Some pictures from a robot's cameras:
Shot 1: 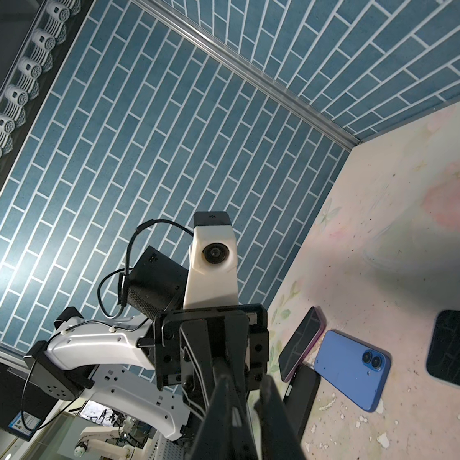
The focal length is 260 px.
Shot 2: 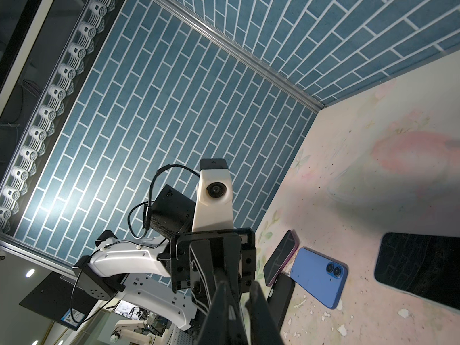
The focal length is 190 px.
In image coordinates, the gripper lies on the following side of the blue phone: left.
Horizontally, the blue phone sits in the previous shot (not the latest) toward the right.
